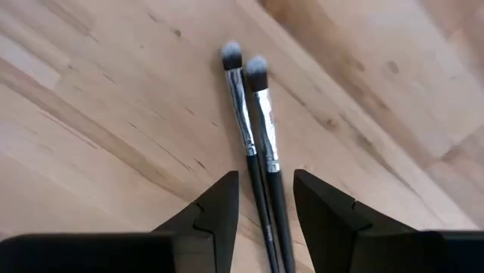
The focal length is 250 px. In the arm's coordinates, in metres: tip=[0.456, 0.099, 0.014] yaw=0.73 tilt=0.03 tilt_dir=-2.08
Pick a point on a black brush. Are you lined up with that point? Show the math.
Black brush: at (255, 68)
Spot straight below the gripper: (268, 165)
Error right in the image ≈ -0.007 m
Error up in the image ≈ 0.046 m
Image right, in the arm's axes = (cos(yaw), sin(yaw)) = (cos(0.73), sin(0.73)) = (0.745, 0.667)
Image up, in the arm's axes = (-sin(yaw), cos(yaw)) = (-0.667, 0.745)
Move = error right · image right + error up · image up = -0.007 · (0.745, 0.667) + 0.046 · (-0.667, 0.745) = (-0.036, 0.030) m
New position = tip + move = (0.456, 0.099) + (-0.036, 0.030) = (0.420, 0.129) m
Distance to move = √((-0.036)² + 0.030²) = 0.047 m
Lined up (within 0.02 m)? 0.047 ≥ 0.02, so no
